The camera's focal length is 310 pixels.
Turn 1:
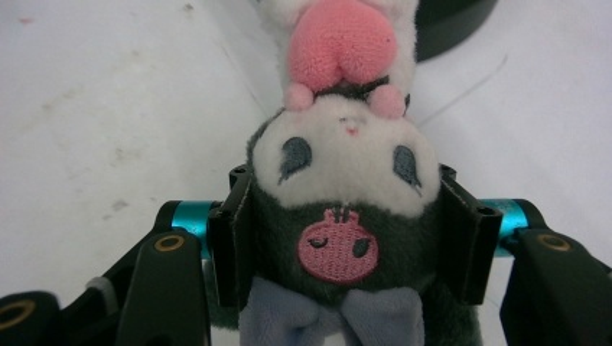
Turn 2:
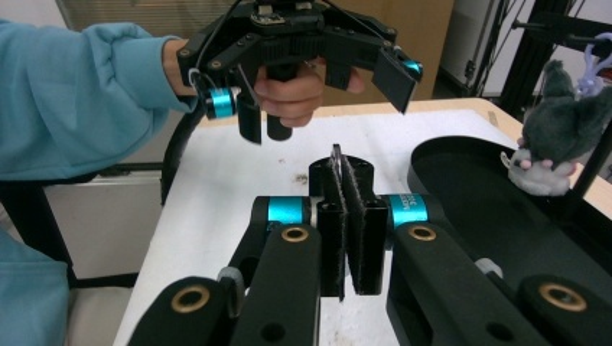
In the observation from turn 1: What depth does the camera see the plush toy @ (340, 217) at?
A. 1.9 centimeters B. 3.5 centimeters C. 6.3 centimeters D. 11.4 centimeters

C. 6.3 centimeters

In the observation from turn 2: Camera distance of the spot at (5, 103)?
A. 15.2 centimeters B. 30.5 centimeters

B. 30.5 centimeters

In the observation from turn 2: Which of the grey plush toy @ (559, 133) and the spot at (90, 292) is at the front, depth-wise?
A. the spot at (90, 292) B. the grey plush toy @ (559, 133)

B. the grey plush toy @ (559, 133)

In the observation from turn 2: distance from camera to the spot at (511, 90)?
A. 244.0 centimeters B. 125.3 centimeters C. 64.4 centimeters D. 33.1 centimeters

B. 125.3 centimeters

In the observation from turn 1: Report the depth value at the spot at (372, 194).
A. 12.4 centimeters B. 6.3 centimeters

B. 6.3 centimeters

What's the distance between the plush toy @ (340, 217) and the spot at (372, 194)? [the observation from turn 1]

0.8 centimeters

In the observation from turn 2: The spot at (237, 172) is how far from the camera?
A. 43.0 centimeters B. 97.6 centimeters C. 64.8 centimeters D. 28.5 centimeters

A. 43.0 centimeters

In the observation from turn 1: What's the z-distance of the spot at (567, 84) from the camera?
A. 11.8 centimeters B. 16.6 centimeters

B. 16.6 centimeters

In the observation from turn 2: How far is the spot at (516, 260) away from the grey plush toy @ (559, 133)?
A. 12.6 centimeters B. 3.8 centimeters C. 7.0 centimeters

A. 12.6 centimeters

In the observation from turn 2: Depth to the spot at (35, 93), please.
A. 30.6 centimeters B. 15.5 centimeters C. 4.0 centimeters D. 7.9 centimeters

A. 30.6 centimeters

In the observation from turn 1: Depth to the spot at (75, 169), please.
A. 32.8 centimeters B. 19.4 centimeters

B. 19.4 centimeters

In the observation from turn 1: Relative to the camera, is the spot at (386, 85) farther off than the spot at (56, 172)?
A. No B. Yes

A. No

